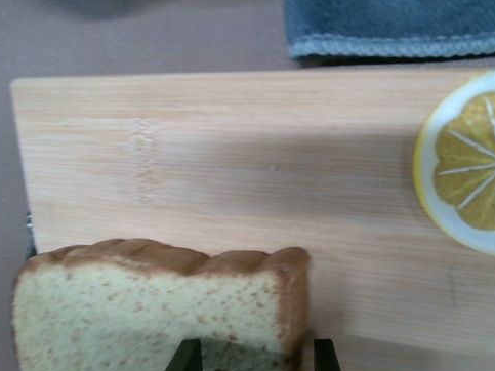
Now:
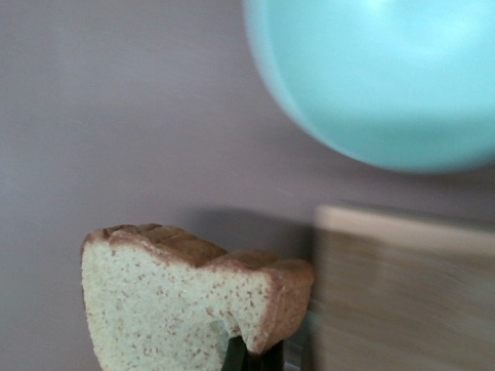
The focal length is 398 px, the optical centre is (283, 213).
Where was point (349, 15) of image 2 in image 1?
out of view
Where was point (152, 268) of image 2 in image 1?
moved
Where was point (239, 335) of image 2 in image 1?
moved
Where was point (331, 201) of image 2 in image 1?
[21, 76]
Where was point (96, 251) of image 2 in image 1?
moved
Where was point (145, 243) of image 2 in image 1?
moved
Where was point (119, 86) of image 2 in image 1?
out of view
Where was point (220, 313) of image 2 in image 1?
moved
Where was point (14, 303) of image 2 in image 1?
out of view
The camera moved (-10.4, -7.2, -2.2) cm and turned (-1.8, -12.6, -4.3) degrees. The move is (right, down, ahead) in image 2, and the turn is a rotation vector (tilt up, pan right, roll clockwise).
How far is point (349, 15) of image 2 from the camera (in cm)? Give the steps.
Match in image 1: out of view, so can't triangulate
Depth: about 18.2 cm
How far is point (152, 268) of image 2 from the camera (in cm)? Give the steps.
Match in image 1: it moved, so can't triangulate
Depth: about 17.4 cm
